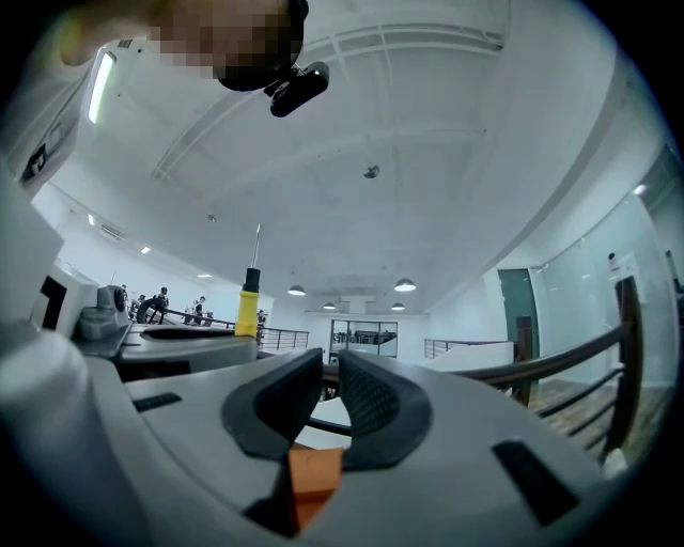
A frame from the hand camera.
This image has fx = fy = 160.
Say the depth of the spot at (463, 268). No need to be exact.

2.4m

Say the depth of the spot at (314, 247). No need to be exact.

3.9m

Say the depth of the spot at (451, 225). No need to be exact.

2.7m

Say the depth of the spot at (399, 211). No need to be exact.

2.7m

Say the depth of the spot at (276, 166). No need to be exact.

2.1m

Say the depth of the spot at (282, 154). No need to be exact.

1.9m

